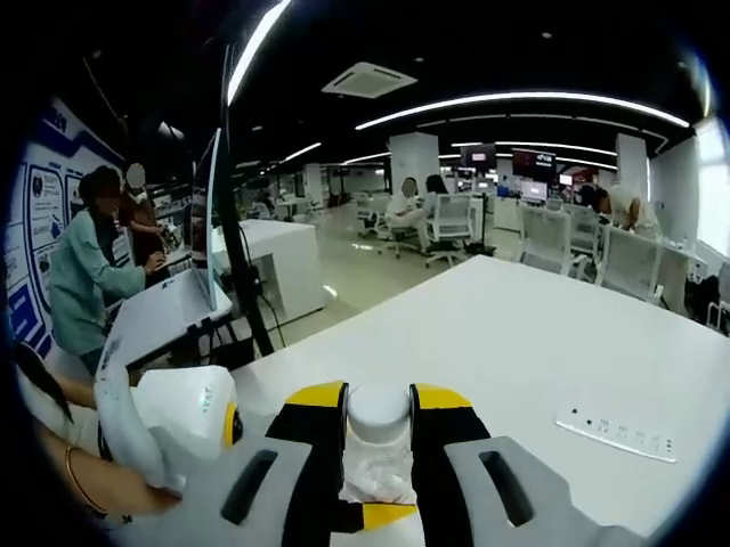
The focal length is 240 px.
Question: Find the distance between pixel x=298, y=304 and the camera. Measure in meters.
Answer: 1.95

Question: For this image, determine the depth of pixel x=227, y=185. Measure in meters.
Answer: 0.36

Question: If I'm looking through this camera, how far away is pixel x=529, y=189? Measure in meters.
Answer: 2.50

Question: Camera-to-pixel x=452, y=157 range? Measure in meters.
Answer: 5.10

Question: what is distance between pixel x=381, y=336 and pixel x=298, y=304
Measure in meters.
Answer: 1.63

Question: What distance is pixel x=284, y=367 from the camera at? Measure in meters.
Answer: 0.39

